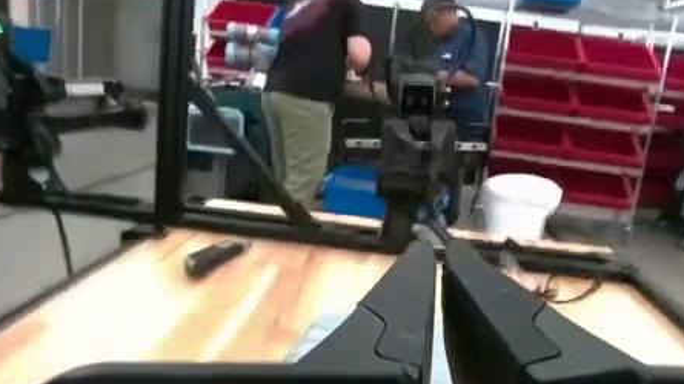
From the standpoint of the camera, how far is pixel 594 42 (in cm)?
359.0

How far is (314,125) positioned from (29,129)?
143.7 centimetres

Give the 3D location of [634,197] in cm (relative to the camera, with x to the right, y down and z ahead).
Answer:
(218.6, 4.2, 355.2)

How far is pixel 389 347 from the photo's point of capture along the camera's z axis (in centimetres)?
6.1

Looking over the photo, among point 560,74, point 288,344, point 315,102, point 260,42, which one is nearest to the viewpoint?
point 288,344

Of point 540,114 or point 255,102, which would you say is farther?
point 540,114

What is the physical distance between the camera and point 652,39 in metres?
3.881

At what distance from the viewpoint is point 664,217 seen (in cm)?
396.0

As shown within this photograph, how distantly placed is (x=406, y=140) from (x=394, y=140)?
0.025 m

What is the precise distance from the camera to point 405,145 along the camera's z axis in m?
0.551

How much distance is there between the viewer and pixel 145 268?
62.4 cm

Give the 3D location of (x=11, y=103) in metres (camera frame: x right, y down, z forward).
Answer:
(-0.460, -0.125, 0.733)

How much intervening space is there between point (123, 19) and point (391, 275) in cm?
496.9

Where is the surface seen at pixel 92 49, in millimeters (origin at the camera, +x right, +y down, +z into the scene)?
(-2148, -1238, 4477)

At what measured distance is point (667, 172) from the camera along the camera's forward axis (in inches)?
151.16

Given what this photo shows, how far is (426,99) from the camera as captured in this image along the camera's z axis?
603mm

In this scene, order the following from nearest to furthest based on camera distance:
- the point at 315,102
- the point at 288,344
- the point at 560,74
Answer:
the point at 288,344 → the point at 315,102 → the point at 560,74

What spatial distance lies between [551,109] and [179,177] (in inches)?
132.14

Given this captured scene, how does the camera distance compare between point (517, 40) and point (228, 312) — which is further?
point (517, 40)

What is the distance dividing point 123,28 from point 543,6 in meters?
3.543

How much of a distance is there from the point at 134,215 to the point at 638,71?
3787 millimetres

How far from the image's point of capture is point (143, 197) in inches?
33.13

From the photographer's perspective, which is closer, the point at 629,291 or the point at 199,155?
the point at 629,291
